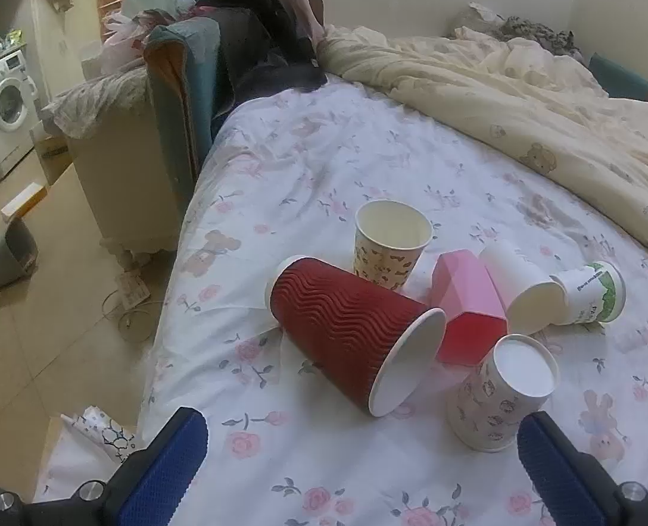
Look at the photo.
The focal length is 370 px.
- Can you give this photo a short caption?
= Assorted cups scattered on a bed
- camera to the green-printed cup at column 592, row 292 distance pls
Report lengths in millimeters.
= 283
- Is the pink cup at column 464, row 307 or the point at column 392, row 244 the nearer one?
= pink cup
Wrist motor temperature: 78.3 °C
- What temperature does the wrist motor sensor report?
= 78.3 °C
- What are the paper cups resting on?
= The cups are on a bed covered with a floral sheet.
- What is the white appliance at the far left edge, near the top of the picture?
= It is a front-loading washing machine.
